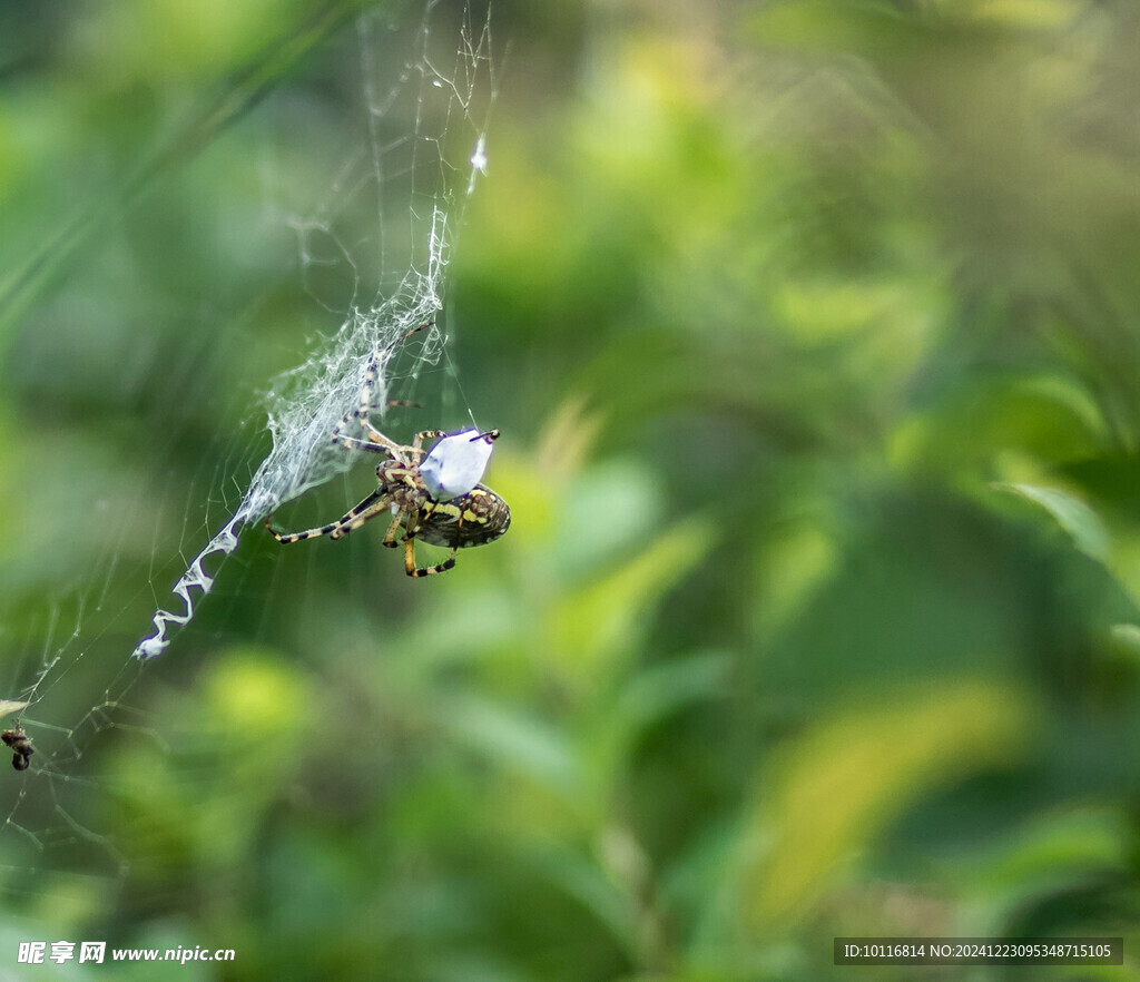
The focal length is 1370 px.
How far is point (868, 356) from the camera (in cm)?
37.6
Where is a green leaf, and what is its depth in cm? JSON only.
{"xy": [1069, 517], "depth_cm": 25.3}
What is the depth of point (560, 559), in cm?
33.5
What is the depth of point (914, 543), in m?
0.339
